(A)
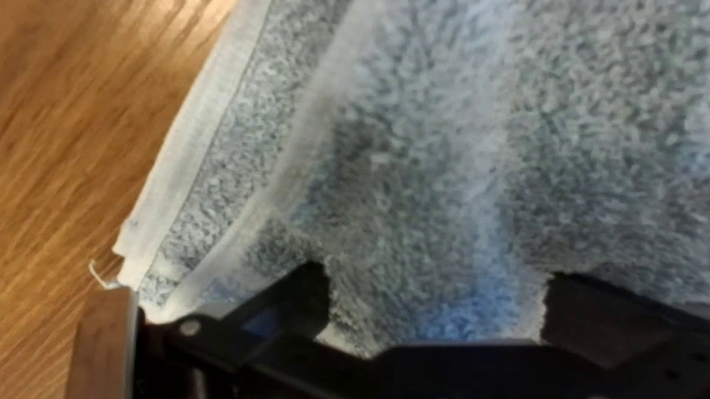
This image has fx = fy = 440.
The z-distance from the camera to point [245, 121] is 12.0 centimetres.
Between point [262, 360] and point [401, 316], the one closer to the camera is point [262, 360].
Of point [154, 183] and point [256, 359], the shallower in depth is point [256, 359].
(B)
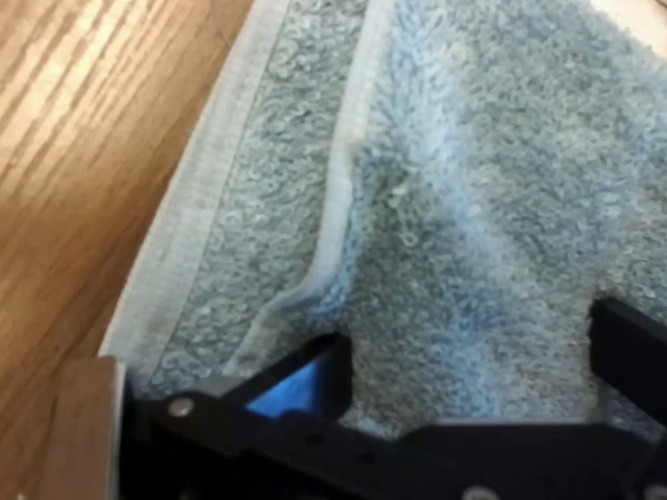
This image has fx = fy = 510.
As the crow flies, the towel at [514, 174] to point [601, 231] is 2.9 centimetres.
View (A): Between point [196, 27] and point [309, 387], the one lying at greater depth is point [196, 27].
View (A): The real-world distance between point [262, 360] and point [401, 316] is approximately 6.0 centimetres.
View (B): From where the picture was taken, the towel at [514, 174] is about 13.3 centimetres away.
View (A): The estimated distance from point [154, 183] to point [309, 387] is 8.6 centimetres.
